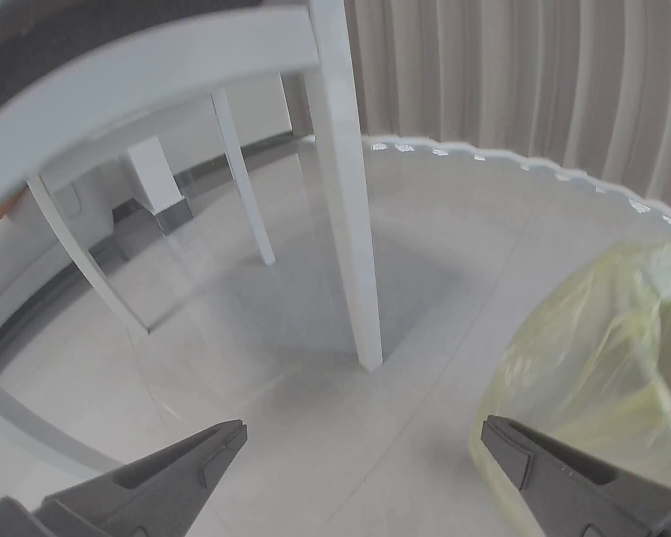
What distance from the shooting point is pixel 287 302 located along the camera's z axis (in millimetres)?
409

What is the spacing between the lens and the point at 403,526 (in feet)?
0.568

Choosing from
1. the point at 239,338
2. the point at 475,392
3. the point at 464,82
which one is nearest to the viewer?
the point at 475,392

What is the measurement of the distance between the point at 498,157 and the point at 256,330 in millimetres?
843

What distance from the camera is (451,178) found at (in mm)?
623

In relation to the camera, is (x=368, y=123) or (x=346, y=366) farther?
(x=368, y=123)

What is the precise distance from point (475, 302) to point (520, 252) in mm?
161

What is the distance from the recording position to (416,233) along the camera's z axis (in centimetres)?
48.1

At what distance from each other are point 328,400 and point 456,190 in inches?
21.52

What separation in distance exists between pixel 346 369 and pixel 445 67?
1.391 meters

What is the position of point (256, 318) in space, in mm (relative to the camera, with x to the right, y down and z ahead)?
(-125, 77, 397)

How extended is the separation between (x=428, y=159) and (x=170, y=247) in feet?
2.473

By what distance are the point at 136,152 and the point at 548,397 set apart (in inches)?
52.97

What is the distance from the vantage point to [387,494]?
0.200 meters

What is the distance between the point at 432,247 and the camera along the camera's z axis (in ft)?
1.459

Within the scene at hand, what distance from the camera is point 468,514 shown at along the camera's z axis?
166 mm

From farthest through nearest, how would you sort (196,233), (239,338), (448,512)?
(196,233)
(239,338)
(448,512)

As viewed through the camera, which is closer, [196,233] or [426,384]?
[426,384]

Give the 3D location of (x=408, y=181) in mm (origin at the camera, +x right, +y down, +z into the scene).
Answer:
(182, -226, 637)

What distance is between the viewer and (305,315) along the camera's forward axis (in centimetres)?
38.6

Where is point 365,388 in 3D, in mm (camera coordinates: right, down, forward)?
(35, 144, 290)

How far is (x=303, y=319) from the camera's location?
1.248ft
